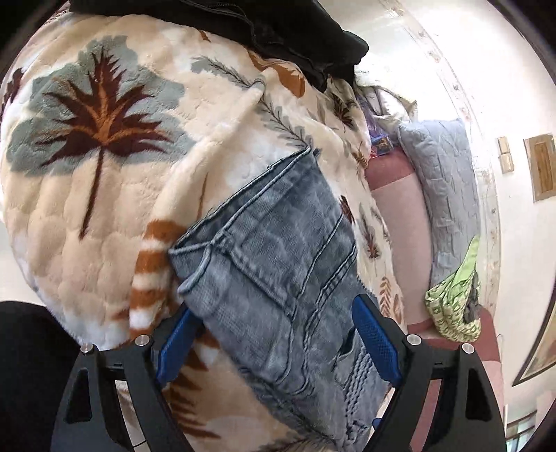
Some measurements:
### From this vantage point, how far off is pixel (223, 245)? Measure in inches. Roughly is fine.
4 inches

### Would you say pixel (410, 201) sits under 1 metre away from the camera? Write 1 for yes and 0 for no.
1

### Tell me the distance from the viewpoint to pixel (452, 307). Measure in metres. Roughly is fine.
0.55 metres

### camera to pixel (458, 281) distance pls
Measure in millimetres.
562 millimetres

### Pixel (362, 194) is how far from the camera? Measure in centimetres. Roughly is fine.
48 centimetres

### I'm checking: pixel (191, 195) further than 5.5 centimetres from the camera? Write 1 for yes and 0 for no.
1

